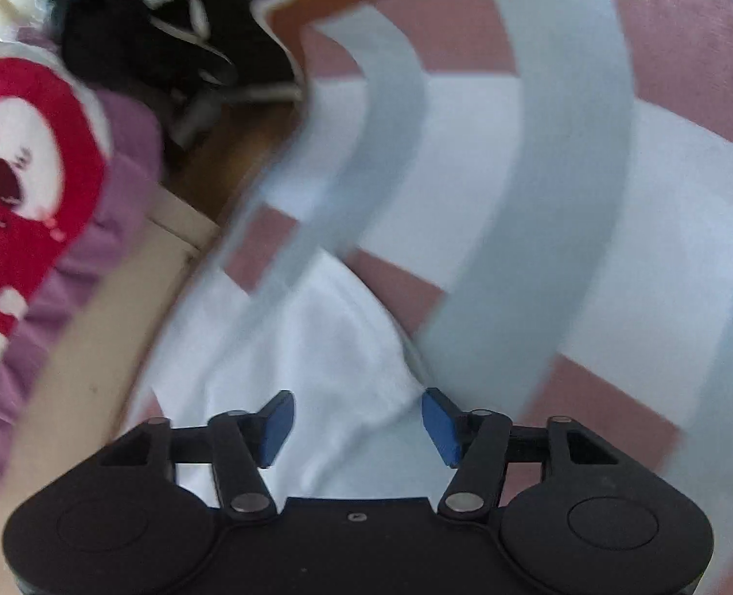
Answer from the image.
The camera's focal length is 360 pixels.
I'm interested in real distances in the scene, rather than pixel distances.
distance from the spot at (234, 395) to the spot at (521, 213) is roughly 199 millimeters
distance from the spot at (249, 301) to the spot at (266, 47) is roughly 240 millimeters
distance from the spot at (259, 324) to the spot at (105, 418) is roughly 254 millimeters
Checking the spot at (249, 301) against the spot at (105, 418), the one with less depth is the spot at (249, 301).
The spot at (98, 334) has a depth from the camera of 278 millimeters.
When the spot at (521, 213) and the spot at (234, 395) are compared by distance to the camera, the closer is the spot at (521, 213).
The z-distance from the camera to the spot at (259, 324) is 229 millimeters.
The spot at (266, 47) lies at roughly 271 millimeters from the camera.
